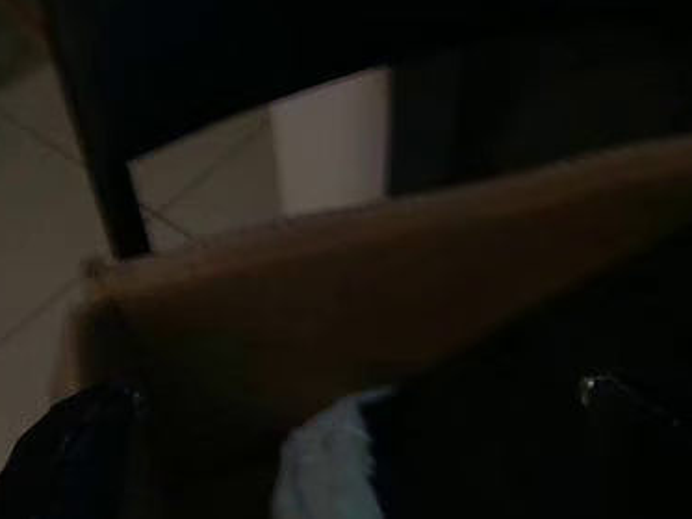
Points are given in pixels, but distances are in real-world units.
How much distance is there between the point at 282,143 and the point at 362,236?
0.493 meters

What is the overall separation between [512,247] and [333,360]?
9.7 centimetres

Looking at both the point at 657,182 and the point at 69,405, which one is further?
the point at 657,182

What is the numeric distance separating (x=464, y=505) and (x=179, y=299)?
0.473ft

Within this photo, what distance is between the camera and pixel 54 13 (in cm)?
31.2

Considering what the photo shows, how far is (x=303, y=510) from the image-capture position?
338 mm

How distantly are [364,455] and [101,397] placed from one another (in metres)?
0.270

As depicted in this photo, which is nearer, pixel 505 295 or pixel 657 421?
pixel 657 421

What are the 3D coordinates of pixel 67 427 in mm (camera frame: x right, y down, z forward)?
(-33, 20, 87)

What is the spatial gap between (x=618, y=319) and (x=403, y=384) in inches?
4.11

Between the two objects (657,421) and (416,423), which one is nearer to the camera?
(657,421)

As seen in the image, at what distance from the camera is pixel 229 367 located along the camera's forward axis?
13.36 inches

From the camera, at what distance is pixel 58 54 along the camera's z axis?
32.2 cm

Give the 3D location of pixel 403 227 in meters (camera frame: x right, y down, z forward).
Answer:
(0.023, -0.013, 0.312)

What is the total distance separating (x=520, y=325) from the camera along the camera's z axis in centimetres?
36.1

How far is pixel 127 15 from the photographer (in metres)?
0.327

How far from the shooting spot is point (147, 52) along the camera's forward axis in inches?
13.39

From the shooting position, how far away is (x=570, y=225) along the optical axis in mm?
337

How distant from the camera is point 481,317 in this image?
1.193ft

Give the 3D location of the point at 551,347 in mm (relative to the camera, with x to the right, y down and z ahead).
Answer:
(92, 40, 344)

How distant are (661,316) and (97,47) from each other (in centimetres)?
26.4
